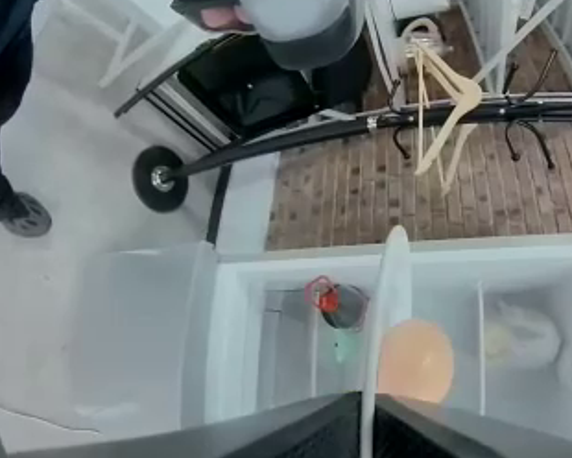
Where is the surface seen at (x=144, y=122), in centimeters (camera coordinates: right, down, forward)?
(-62.9, -45.9, 122.1)

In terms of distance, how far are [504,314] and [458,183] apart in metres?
0.63

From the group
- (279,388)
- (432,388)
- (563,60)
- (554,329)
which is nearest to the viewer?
(432,388)

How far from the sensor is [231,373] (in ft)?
1.88

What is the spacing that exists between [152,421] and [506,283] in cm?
84.0

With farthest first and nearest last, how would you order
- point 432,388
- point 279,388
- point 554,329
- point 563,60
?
point 563,60, point 279,388, point 554,329, point 432,388

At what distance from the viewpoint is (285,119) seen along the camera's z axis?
1172 millimetres

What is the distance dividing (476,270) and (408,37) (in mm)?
1066

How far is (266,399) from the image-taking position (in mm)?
617

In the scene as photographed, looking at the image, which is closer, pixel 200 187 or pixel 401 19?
pixel 401 19

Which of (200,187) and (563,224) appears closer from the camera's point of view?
(563,224)

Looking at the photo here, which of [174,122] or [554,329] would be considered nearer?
[554,329]

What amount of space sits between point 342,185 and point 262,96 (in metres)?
0.49

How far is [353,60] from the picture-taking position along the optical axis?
2.991 feet

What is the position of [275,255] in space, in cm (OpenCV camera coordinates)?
(-2.2, 5.4, 58.3)

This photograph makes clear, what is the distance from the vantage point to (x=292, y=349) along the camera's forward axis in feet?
2.06

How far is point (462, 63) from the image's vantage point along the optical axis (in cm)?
116.1

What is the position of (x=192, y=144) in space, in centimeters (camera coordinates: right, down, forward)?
(-47.1, -41.5, 143.2)

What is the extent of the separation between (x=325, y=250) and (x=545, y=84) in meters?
1.39

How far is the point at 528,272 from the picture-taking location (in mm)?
387

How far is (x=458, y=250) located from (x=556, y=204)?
0.82 metres

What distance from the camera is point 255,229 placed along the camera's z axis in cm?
134.6

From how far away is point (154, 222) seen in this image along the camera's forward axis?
1229 millimetres
